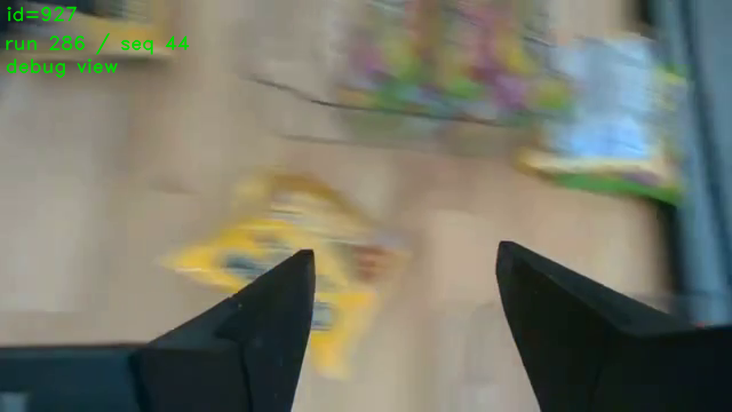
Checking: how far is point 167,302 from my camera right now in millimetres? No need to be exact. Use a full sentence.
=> The z-distance from the camera to point 167,302 is 271 millimetres.
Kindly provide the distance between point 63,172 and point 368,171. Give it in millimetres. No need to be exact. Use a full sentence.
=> The straight-line distance between point 63,172 and point 368,171 is 238 millimetres.
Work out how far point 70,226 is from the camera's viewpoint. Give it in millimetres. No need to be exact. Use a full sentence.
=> In camera coordinates, point 70,226 has a depth of 271 millimetres.
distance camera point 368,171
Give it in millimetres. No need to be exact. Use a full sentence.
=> Point 368,171 appears at a camera distance of 329 millimetres.
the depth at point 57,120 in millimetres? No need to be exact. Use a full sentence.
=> The distance from the camera to point 57,120 is 291 millimetres.
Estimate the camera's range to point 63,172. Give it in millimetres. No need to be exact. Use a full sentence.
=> The photo places point 63,172 at a depth of 281 millimetres.
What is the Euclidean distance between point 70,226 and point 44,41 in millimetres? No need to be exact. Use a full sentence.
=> The distance of point 70,226 from point 44,41 is about 141 millimetres.
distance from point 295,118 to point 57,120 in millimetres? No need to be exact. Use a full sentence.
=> Point 57,120 lies at a distance from point 295,118 of about 186 millimetres.
